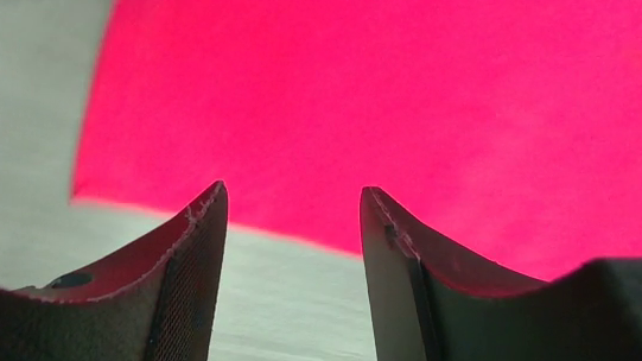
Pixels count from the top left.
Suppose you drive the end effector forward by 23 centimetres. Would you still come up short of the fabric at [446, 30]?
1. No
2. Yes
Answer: 1.
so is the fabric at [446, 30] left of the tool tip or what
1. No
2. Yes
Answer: 1.
